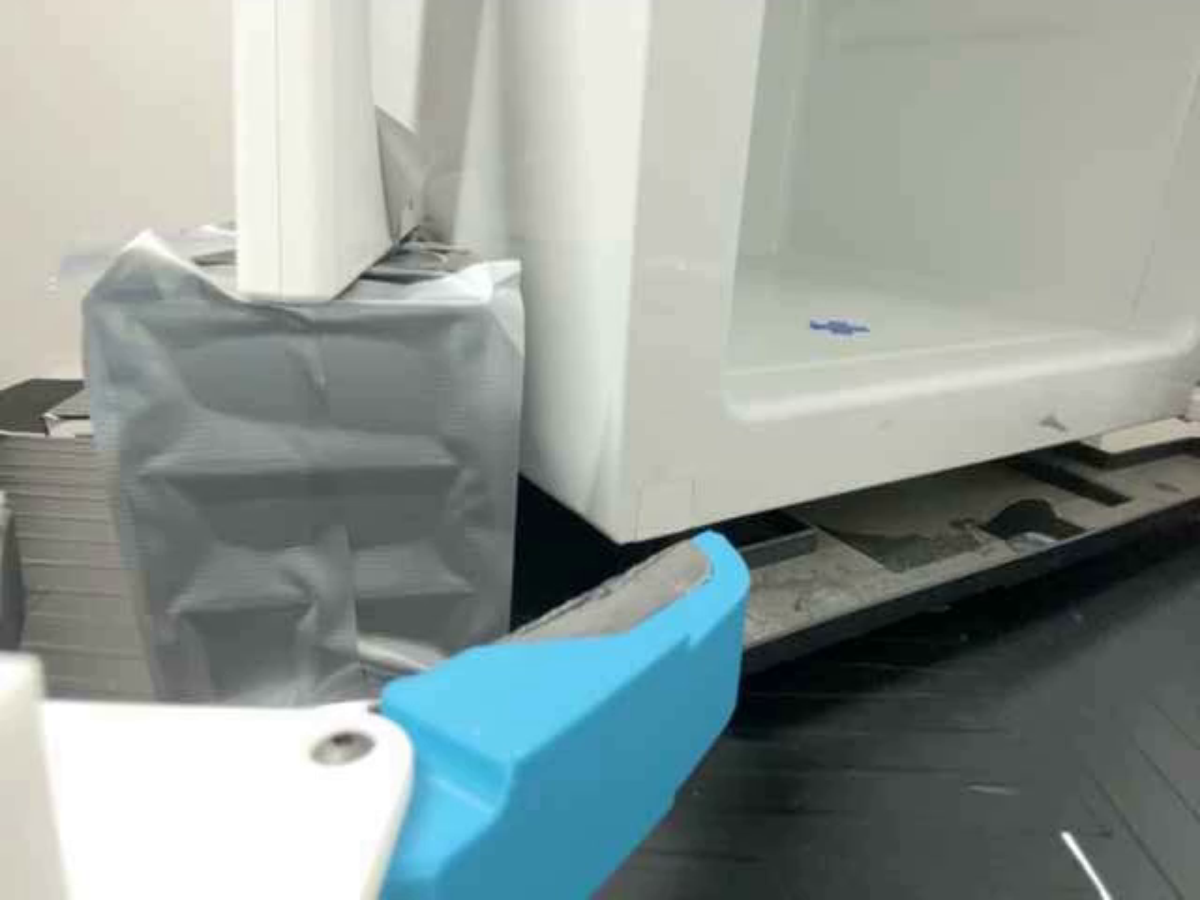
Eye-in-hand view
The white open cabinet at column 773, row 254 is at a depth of forty-nine centimetres.
